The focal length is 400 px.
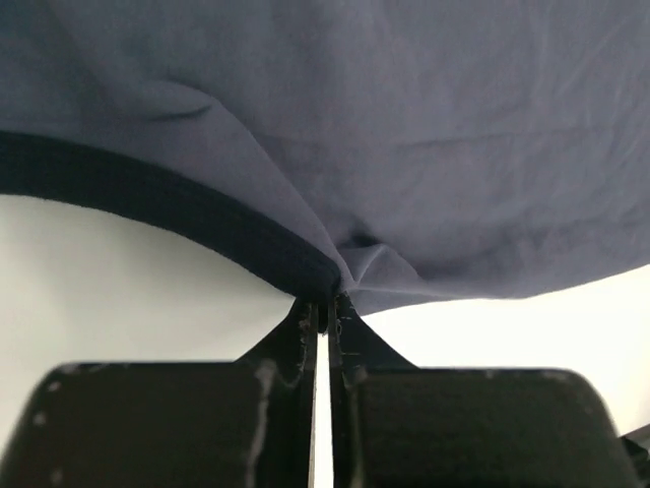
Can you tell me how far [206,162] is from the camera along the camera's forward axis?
0.136 m

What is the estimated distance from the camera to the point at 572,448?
30mm

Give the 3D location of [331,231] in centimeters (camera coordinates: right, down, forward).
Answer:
(0.2, -0.5, 16.5)

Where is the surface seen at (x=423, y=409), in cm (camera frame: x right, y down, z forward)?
(0.8, 1.4, 3.2)

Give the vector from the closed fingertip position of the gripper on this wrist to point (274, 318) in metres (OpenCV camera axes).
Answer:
(-0.019, 0.014, 0.013)

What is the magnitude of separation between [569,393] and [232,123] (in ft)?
0.412

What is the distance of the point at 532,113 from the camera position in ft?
0.598

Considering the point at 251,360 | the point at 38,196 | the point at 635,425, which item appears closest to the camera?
the point at 251,360

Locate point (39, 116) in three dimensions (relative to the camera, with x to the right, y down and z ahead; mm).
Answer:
(-83, -36, 114)

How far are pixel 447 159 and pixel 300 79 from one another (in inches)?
2.89

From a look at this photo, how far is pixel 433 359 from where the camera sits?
19.9 cm

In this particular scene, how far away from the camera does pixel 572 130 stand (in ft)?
0.641

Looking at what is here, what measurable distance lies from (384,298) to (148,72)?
0.126 meters

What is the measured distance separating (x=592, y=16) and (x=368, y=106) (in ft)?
0.381

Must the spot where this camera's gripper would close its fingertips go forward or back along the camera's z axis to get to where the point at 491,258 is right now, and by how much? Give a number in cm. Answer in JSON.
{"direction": "forward", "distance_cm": 4.9}

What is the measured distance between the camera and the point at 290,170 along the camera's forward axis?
0.152 meters

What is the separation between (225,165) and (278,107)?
0.028 meters

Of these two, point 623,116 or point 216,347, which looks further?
point 623,116

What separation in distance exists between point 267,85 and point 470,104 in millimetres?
88

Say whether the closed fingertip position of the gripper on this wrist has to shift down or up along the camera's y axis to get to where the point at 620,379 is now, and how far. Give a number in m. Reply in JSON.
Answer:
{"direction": "down", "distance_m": 0.083}

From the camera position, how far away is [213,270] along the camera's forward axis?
5.84 inches

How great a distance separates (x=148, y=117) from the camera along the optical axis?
4.90 inches

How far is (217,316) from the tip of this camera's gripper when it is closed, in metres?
0.041

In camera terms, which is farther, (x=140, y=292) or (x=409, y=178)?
(x=409, y=178)

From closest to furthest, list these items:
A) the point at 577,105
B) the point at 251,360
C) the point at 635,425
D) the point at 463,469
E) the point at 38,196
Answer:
1. the point at 463,469
2. the point at 251,360
3. the point at 38,196
4. the point at 577,105
5. the point at 635,425

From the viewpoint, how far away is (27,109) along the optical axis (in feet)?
0.369

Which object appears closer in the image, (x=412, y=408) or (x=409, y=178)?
(x=412, y=408)
